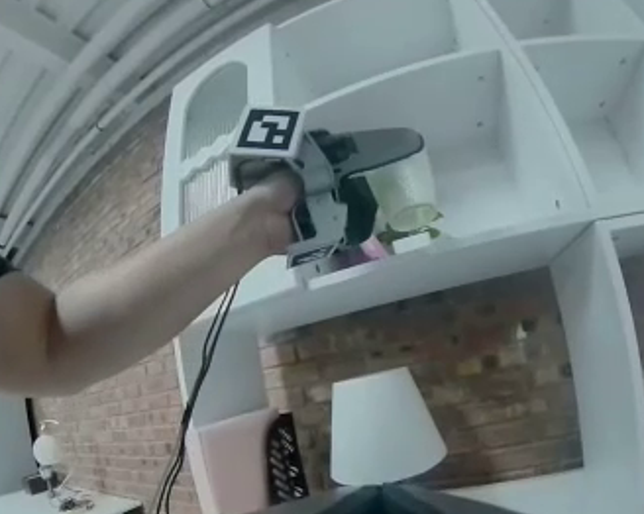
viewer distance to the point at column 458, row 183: 62 cm
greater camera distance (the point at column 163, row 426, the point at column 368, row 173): The point at column 163, row 426
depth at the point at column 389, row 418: 40 cm
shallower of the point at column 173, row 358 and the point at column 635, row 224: The point at column 635, row 224
